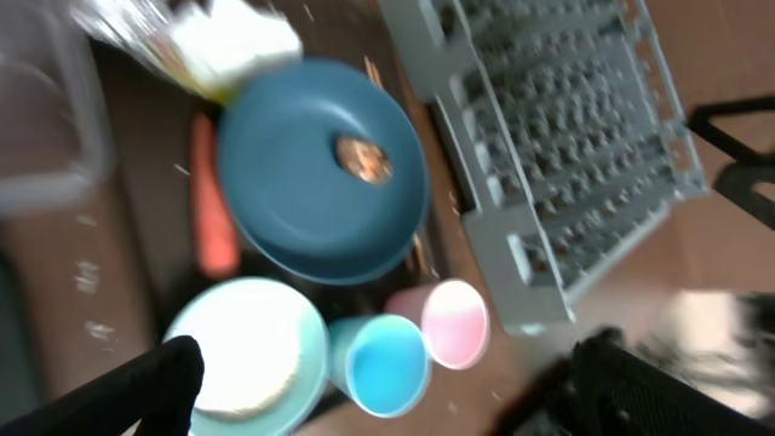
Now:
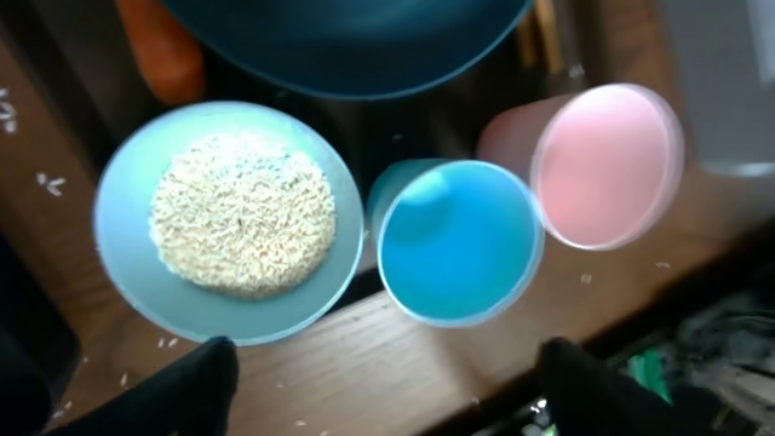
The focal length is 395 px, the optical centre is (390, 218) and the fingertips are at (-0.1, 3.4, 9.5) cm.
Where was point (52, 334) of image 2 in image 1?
out of view
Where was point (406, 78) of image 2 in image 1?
[343, 273]
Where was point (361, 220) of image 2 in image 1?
[324, 357]
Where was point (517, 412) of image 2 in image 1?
out of view
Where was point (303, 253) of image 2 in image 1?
[280, 385]
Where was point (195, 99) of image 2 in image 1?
[232, 276]
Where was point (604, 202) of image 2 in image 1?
[457, 341]
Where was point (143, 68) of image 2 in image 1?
[206, 258]
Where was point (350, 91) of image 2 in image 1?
[317, 276]
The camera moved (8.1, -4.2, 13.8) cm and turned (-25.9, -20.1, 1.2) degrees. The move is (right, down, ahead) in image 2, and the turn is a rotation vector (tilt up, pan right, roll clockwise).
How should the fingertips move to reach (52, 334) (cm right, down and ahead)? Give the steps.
Match in image 1: out of view, so can't triangulate
Depth ≈ 21.0 cm
Right of the camera ≈ -18.2 cm
Down from the camera ≈ 6.3 cm
Offset = (right, down, depth) − fingertips = (-18.2, 6.3, 21.0) − (-0.1, 3.4, 9.5) = (-18.1, 2.9, 11.5) cm
Would the fingertips close on that exact spot? no
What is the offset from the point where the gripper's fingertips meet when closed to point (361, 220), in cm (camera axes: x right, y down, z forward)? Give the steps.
Match in image 1: (324, 357)
Lens distortion: small
Without the rotation = (324, 357) rotated by (25.9, 20.1, -1.2) degrees = (467, 171)
Shift in x = 467 − 361 = 106 px
Pixels from centre = 467 − 390 = 77 px
Depth = (focal length × move right − pixels from centre × move ahead) ÷ shift = (395 × 8.1 − 77 × 13.8) ÷ 106 = (3199.5 − 1062.6) ÷ 106 = 2136.9 ÷ 106 = 20.2 cm
Right of the camera = (x − centre x) × depth ÷ focal length = (361 − 390) × 20.2 ÷ 395 = -1.5 cm
Down from the camera = (y − centre y) × depth ÷ focal length = (220 − 218) × 20.2 ÷ 395 = 0.1 cm
Offset = (right, down, depth) − fingertips = (-1.5, 0.1, 20.2) − (-0.1, 3.4, 9.5) = (-1.4, -3.3, 10.7) cm
Would the fingertips close on that exact spot? no
